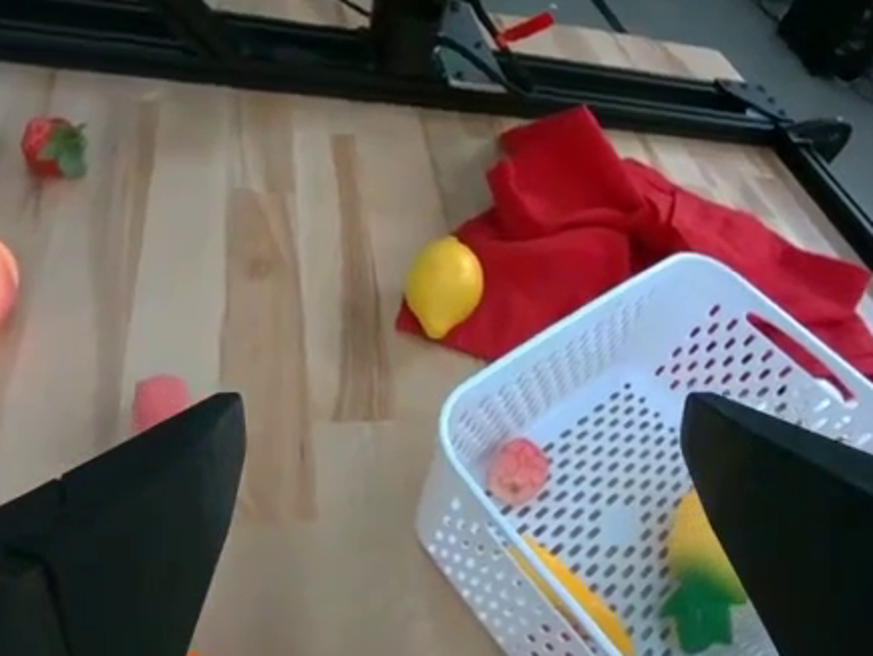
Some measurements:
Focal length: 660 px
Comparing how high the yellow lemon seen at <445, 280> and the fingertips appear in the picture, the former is higher.
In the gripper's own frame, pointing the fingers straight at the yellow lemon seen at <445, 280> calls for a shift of 0.1cm to the right and 5.2cm down.
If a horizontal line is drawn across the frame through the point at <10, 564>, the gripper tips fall above it.
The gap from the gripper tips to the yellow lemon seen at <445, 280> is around 24.2cm.
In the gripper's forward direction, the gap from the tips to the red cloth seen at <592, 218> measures 31.3cm.
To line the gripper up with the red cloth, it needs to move 9.7cm to the right.
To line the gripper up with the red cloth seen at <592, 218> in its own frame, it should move 9.7cm to the right and 3.6cm down.
